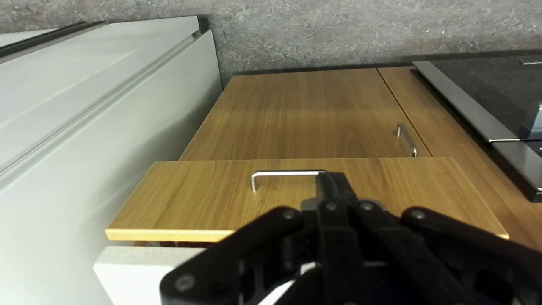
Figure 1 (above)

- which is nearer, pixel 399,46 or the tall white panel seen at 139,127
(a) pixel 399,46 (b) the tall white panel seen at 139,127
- b
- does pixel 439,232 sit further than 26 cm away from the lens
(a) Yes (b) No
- b
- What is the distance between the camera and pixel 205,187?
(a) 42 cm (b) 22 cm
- a
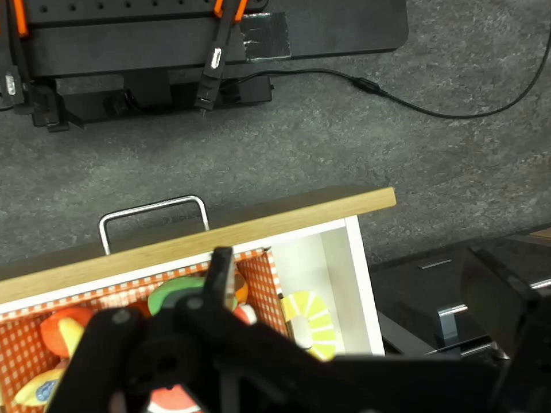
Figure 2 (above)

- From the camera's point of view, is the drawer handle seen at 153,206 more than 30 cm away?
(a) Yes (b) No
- a
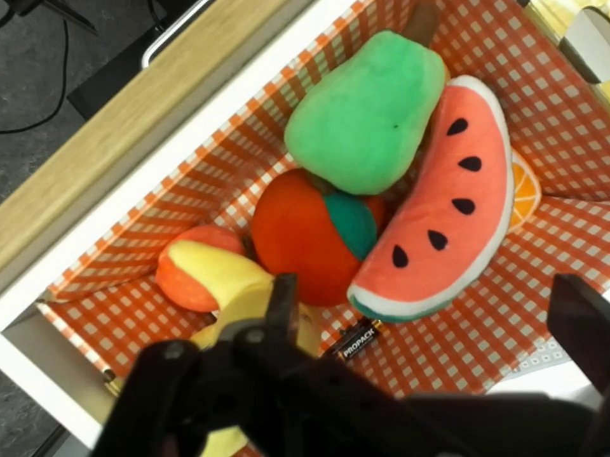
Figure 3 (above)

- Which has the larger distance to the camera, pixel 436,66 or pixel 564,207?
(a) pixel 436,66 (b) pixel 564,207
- b
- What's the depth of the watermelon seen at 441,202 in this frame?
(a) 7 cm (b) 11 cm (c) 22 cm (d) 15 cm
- c
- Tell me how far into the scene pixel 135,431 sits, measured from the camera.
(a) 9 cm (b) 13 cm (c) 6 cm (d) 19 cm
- a
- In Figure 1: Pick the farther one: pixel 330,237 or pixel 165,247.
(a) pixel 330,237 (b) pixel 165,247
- b
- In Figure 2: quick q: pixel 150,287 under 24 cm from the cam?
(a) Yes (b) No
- b
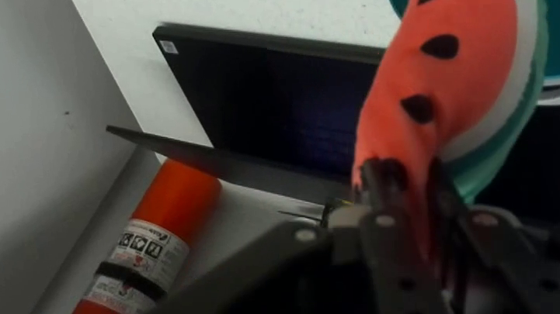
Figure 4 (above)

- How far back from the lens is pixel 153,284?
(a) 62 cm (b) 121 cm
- a
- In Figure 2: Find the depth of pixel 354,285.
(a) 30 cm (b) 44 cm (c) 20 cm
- b
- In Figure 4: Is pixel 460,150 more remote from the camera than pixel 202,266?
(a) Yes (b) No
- b
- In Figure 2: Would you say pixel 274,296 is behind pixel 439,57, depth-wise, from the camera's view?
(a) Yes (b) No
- b
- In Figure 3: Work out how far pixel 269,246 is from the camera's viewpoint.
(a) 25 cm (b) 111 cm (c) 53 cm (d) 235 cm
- a
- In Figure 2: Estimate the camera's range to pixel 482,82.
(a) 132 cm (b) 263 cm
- a
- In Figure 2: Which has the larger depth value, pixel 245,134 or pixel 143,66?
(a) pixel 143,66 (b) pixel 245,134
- b
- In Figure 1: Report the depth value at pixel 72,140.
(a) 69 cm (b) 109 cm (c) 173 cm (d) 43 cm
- d
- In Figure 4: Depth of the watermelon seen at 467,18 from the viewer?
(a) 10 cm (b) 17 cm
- b
